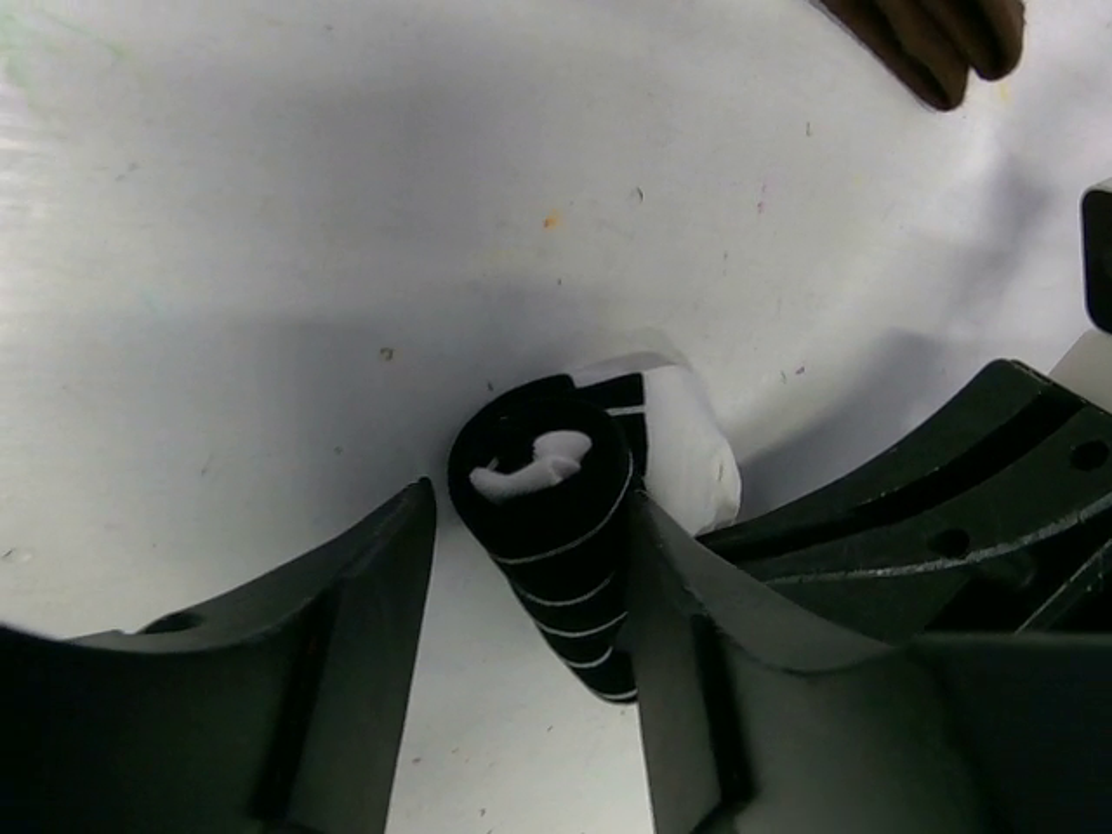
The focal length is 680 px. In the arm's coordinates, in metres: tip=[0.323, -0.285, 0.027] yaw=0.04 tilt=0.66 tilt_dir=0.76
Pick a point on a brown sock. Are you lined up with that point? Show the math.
Brown sock: pixel (928, 42)
Spot straight below the gripper: (526, 502)
Error right in the picture: about 0.106 m
Error up in the picture: about 0.092 m
Picture right, in the arm's axes = (cos(yaw), sin(yaw)) = (cos(0.04), sin(0.04)) = (0.999, 0.040)
Picture up, in the arm's axes = (-sin(yaw), cos(yaw)) = (-0.040, 0.999)
Move = error right * picture right + error up * picture up = 0.106 * (0.999, 0.040) + 0.092 * (-0.040, 0.999) = (0.102, 0.096) m
Goal = tip + move = (0.323, -0.285) + (0.102, 0.096) = (0.425, -0.189) m
Length of the move = sqrt(0.102^2 + 0.096^2) = 0.140 m
Lined up (within 0.02 m)? 0.140 >= 0.02, so no
